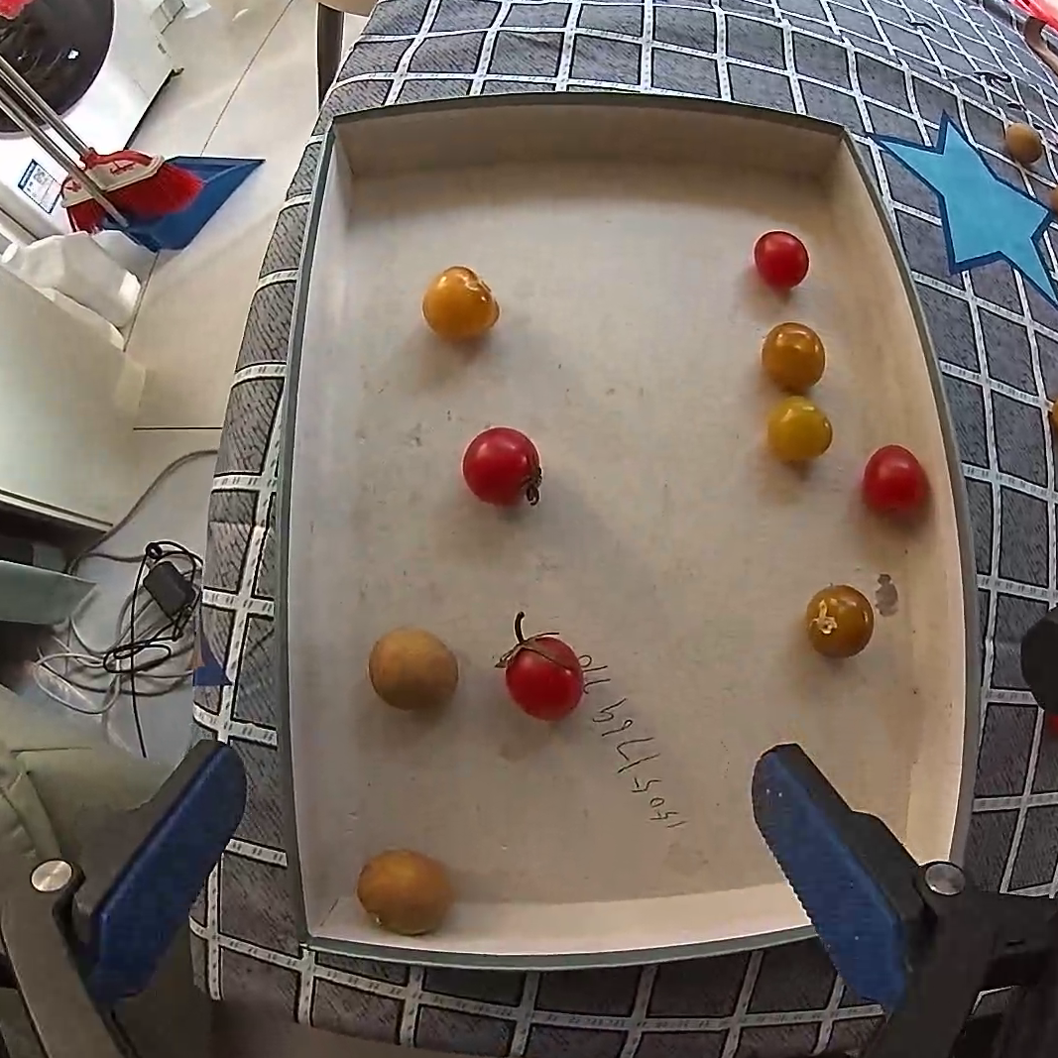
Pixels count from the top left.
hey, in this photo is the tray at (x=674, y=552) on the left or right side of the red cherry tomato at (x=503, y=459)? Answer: Right.
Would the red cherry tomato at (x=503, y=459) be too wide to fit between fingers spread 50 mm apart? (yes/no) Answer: No.
